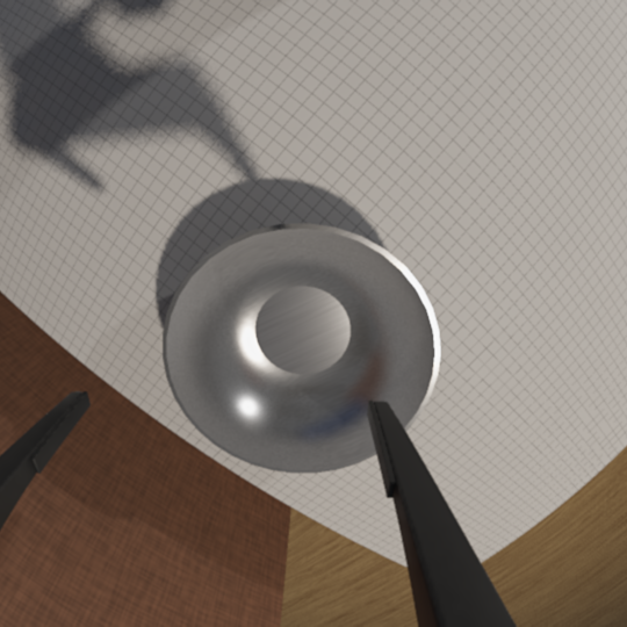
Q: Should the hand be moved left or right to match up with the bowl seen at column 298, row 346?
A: Right.
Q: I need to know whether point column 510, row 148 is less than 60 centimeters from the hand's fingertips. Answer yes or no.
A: Yes.
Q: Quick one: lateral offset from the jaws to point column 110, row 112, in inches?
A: Left by 4.3 inches.
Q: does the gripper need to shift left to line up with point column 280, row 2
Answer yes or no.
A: No.
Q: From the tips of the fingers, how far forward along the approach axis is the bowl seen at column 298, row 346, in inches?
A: About 6.4 inches.
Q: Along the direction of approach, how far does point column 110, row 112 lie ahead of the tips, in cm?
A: About 17.2 centimeters.
